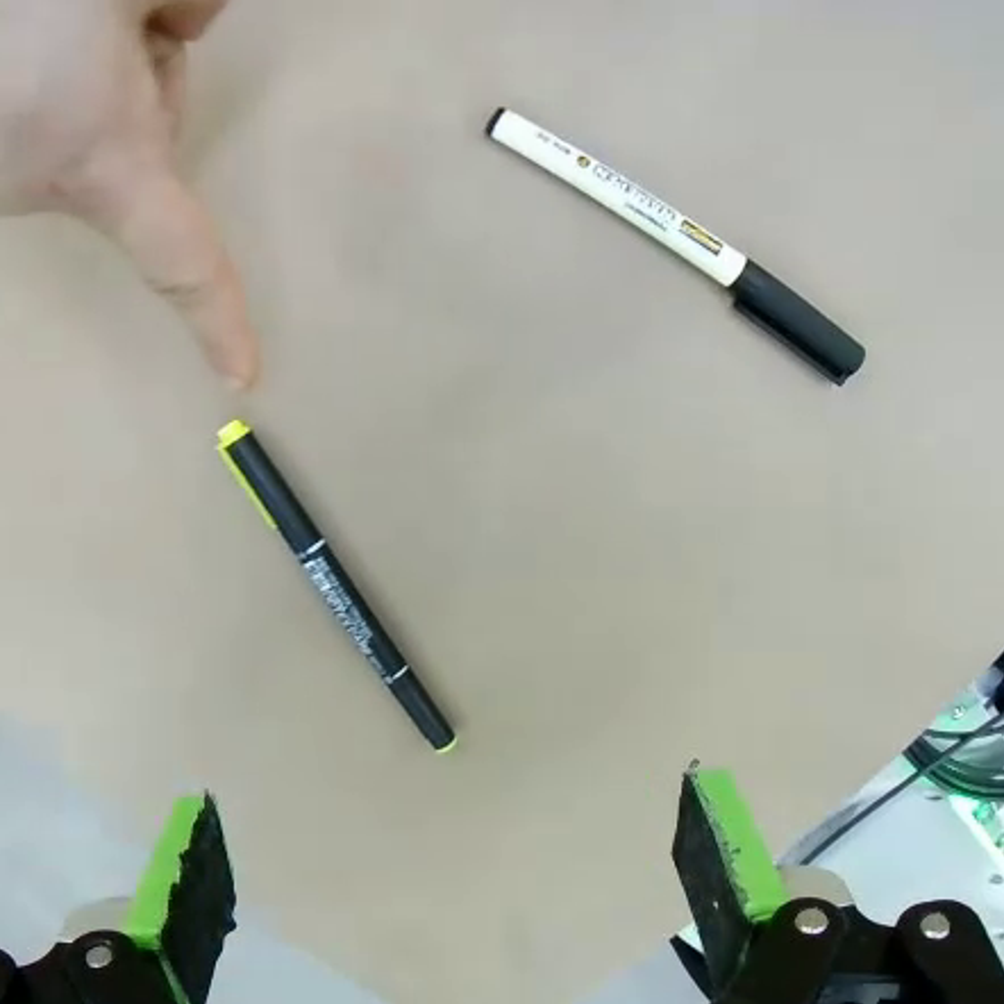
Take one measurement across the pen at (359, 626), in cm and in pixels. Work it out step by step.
Real size ≈ 13.3 cm
Edge pixels: (225, 427), (443, 751)
Size in the image = √((443 − 225)² + (751 − 427)²) = 391 px
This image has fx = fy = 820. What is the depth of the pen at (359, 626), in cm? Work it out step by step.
Distance = focal length × real size / size in the image = 820 × 13.3 / 391 = 27.9 cm
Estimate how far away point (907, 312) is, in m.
0.234
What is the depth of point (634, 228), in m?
0.235
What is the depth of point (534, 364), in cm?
25.0
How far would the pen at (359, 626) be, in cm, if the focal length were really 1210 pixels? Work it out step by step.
Distance = focal length × real size / size in the image = 1210 × 13.3 / 391 = 41.2 cm
